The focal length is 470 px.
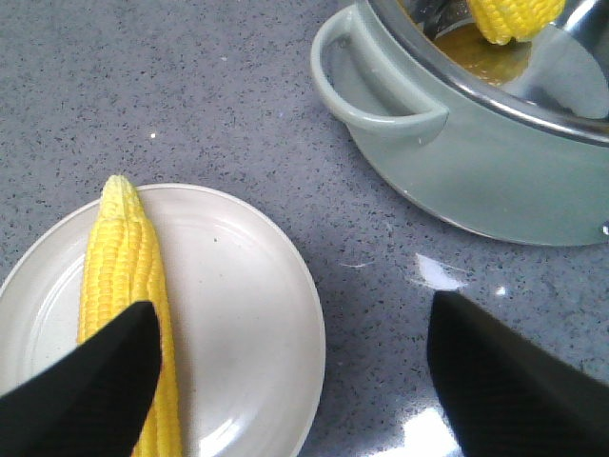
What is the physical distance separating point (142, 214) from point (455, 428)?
0.728 feet

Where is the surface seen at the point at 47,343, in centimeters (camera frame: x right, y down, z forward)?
(-14.7, 8.0, 28.0)

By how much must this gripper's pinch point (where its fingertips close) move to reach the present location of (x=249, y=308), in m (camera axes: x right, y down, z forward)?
(-0.029, 0.031, 0.167)

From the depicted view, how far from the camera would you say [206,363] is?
0.278 meters

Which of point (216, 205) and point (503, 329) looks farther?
point (216, 205)

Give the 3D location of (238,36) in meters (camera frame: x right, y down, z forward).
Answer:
(-0.047, -0.138, 0.379)

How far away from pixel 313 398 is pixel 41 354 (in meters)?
0.161

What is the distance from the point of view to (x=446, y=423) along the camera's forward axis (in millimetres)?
268

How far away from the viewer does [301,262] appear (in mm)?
278

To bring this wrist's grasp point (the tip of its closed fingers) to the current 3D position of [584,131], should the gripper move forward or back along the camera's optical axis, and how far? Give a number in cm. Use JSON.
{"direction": "forward", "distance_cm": 6.3}

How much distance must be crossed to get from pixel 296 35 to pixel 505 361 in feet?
1.109

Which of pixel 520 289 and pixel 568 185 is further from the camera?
pixel 520 289

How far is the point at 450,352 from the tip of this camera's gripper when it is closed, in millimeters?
37

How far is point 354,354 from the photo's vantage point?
0.284 metres

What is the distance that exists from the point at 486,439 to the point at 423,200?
7.59 inches

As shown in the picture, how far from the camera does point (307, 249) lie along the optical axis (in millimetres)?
309

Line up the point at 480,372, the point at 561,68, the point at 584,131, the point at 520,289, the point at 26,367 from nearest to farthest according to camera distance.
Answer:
the point at 480,372
the point at 584,131
the point at 26,367
the point at 520,289
the point at 561,68

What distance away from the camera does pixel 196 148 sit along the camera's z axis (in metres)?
0.342

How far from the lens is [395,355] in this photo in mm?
283

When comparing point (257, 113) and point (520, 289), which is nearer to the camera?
point (520, 289)

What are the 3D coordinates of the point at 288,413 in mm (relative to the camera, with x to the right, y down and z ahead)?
(-4, 111, 256)

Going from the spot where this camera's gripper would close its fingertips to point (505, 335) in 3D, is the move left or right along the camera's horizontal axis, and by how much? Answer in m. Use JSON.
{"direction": "right", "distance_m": 0.041}

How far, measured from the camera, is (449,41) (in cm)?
31.4

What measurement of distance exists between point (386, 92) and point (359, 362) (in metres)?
0.158

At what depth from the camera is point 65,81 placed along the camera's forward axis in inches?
14.55

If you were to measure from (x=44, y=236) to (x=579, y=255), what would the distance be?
334 mm

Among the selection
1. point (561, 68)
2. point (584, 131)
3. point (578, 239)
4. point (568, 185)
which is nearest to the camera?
point (584, 131)
